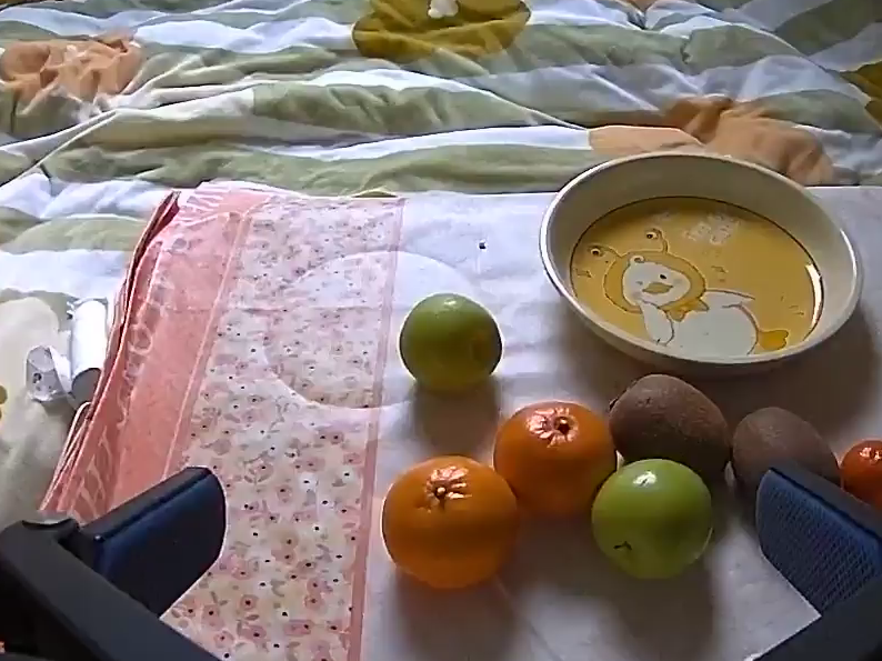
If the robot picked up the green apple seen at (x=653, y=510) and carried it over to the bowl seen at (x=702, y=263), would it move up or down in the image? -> up
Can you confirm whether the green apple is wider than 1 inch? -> yep
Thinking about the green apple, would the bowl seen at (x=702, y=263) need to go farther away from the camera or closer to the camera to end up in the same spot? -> closer
